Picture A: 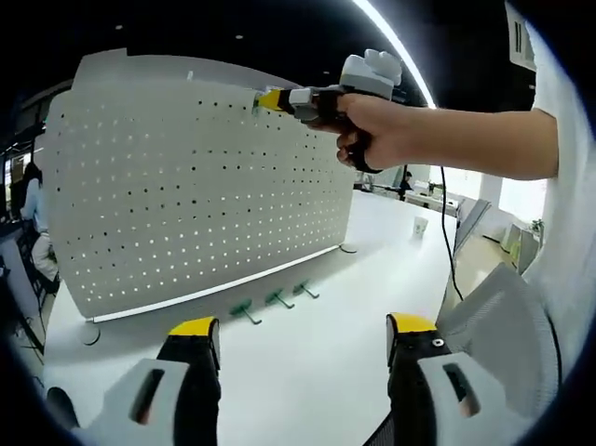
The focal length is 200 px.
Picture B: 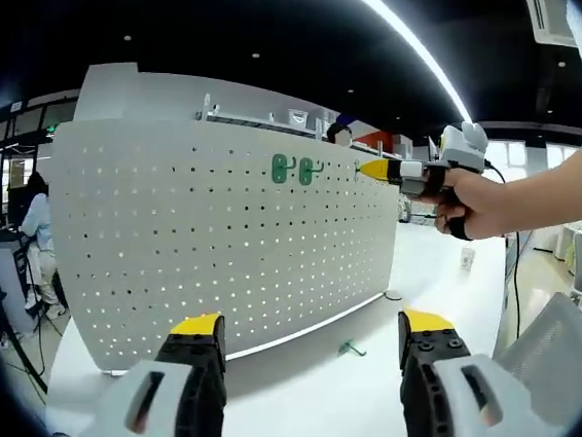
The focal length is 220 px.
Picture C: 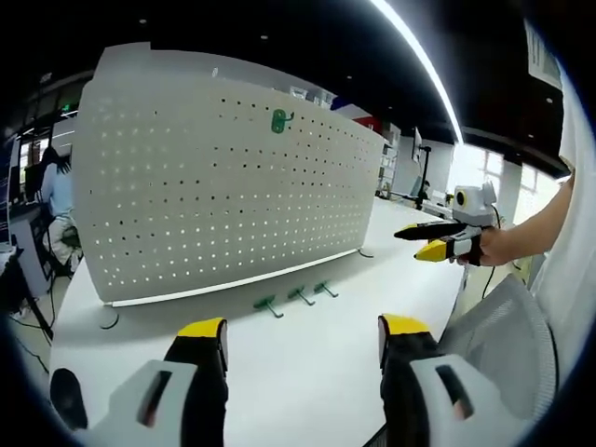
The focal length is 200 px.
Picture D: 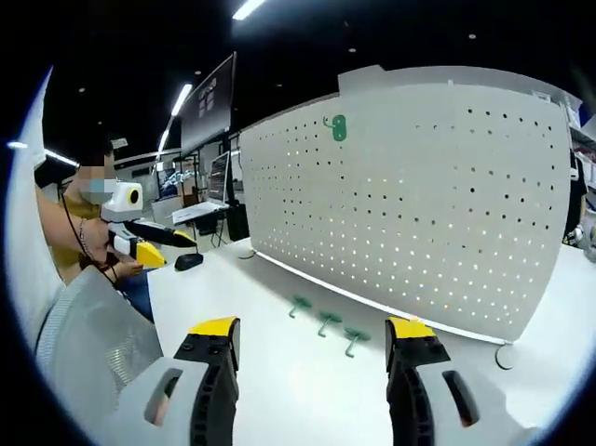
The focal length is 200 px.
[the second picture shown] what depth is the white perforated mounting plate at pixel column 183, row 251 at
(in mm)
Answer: 260 mm
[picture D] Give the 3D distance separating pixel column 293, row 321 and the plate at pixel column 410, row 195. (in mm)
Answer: 277 mm
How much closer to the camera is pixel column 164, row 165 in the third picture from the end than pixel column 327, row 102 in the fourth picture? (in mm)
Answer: 59 mm
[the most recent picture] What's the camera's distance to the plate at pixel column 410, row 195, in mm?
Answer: 246 mm
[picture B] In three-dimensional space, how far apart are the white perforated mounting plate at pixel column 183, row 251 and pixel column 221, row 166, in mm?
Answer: 123 mm
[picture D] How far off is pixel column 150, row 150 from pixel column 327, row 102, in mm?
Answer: 6336 mm
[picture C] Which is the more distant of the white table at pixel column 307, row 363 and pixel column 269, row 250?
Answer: pixel column 269, row 250
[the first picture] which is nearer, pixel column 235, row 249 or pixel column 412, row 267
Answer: pixel column 235, row 249
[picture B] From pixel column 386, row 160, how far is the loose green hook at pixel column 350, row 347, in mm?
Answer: 331 mm
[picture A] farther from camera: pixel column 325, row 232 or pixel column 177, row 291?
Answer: pixel column 325, row 232
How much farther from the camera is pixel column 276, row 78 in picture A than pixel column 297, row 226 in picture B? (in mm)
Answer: 2329 mm
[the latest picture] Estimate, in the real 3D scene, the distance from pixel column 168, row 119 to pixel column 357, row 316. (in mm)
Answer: 4802 mm
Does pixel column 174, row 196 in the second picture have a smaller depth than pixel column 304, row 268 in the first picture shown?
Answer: yes
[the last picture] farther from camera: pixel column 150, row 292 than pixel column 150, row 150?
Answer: no
